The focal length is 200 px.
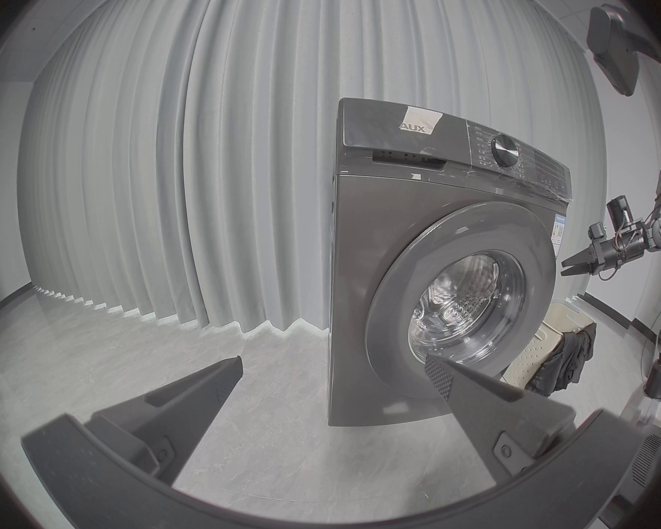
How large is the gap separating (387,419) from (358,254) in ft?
1.838

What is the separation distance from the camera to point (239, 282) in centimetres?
88.0

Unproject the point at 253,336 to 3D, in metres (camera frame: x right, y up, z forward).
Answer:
(-0.399, -0.377, 0.937)

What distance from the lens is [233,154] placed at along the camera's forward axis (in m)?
0.696

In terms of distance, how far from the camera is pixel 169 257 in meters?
0.806

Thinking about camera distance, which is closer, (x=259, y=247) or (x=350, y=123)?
(x=350, y=123)

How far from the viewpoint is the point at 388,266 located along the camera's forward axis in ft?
1.079

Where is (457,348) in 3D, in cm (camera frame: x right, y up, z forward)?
(34.1, -22.6, 44.5)

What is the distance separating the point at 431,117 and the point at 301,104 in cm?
66.0

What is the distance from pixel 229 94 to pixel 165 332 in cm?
123.2

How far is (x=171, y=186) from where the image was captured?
2.297 feet

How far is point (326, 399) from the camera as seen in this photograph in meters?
0.633

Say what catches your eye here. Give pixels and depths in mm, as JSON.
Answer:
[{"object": "pleated white curtain", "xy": [194, 162], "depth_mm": 666}]

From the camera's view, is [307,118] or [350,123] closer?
[350,123]

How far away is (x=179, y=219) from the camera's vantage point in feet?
2.374

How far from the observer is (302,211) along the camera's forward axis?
31.56 inches

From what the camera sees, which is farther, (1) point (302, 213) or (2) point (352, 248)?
(1) point (302, 213)

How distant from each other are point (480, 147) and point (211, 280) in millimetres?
1089
